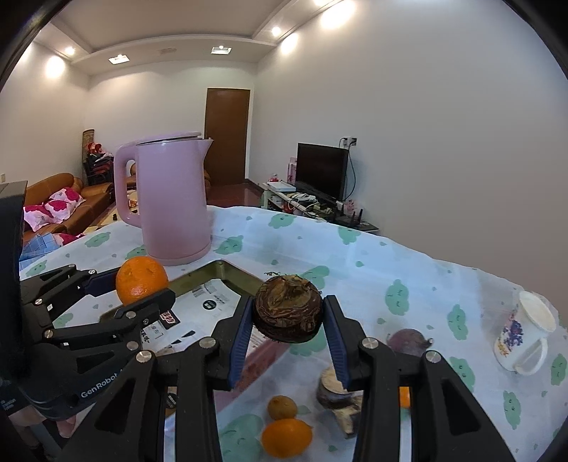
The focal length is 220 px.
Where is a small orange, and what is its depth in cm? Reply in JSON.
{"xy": [141, 276], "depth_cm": 13.4}
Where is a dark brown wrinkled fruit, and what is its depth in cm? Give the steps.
Location: (287, 313)
Opposite edges: (254, 309), (321, 309)
Apparent size = 321 - 254 = 67 px
Physical size ~ 3.4 cm
Distance = focal length * physical size / apparent size = 220 * 3.4 / 67 = 11.2 cm
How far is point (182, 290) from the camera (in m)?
0.265
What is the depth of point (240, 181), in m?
4.326
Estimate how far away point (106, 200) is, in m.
2.211
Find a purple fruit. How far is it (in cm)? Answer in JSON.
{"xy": [407, 340], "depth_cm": 19.0}
